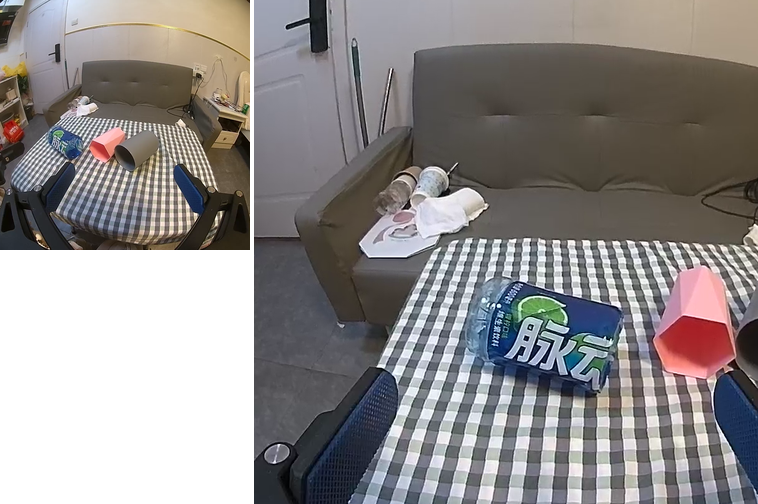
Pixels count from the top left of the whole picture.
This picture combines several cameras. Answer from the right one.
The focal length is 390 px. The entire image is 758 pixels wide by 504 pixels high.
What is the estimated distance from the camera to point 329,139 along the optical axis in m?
1.351

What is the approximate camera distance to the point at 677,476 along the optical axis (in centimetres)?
20.5

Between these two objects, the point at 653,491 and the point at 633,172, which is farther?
the point at 633,172

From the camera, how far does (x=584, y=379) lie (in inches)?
9.84

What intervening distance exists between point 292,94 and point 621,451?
5.239ft

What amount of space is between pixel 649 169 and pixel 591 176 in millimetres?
182

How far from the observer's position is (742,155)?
1.028 m

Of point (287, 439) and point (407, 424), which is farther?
point (287, 439)

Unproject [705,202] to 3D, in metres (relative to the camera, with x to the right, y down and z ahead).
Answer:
(0.596, -0.155, 1.046)

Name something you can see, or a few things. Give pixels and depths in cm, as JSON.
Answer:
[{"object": "blue drink bottle", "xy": [550, 334], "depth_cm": 25.9}, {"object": "grey sofa", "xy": [587, 160], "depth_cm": 112.3}, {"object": "pink cup", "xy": [694, 327], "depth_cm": 26.4}]

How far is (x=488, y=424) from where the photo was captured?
0.851 ft

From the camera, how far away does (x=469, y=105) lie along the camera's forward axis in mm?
1126

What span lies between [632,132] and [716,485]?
1.049 meters

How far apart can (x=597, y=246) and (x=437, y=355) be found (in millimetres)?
244

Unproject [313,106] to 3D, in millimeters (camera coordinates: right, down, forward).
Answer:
(-761, -557, 1292)

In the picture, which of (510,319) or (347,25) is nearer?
(510,319)

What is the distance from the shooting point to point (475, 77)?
109.5 cm

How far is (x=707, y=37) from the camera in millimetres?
978
